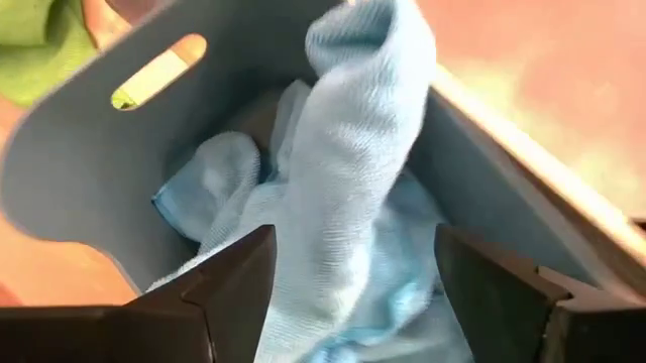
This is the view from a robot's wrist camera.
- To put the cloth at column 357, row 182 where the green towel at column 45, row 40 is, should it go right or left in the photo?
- left
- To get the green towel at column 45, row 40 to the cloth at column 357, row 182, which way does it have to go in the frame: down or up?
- down
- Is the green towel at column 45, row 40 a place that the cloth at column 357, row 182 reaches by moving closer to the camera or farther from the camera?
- farther
